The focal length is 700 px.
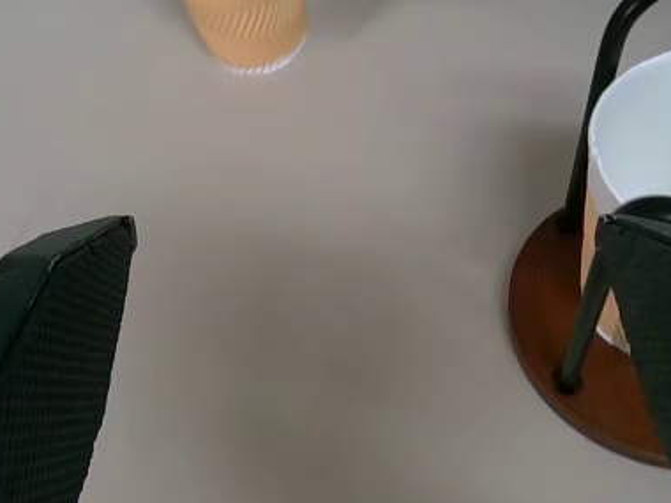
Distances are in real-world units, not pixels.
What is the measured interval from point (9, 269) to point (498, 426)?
20.7cm

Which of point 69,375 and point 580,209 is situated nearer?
point 69,375

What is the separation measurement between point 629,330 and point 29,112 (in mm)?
351

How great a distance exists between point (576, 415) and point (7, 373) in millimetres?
214

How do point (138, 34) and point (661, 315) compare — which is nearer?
point (661, 315)

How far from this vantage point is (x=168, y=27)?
38.2 centimetres

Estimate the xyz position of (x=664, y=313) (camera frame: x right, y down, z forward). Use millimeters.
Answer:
(41, 8, 90)

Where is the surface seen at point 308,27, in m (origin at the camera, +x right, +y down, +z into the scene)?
(-0.015, -0.121, 0.366)

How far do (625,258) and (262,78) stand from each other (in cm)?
28.1

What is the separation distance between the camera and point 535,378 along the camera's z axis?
25.0 centimetres

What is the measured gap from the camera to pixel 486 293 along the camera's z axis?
0.28 metres

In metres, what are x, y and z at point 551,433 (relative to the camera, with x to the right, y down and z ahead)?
(0.073, 0.061, 0.247)

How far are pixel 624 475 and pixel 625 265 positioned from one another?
0.16 meters

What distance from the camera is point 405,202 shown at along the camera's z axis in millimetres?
303

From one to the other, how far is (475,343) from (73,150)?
0.726 ft

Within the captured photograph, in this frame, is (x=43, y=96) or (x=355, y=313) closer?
(x=355, y=313)

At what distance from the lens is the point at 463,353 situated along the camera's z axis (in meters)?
0.27

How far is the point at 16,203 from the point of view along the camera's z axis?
337mm

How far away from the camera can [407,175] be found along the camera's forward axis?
0.31 meters

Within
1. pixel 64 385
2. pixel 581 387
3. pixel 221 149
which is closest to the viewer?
pixel 64 385

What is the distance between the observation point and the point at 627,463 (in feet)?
0.78

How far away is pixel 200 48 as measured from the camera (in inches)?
14.56

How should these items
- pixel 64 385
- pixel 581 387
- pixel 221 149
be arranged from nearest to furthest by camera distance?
1. pixel 64 385
2. pixel 581 387
3. pixel 221 149
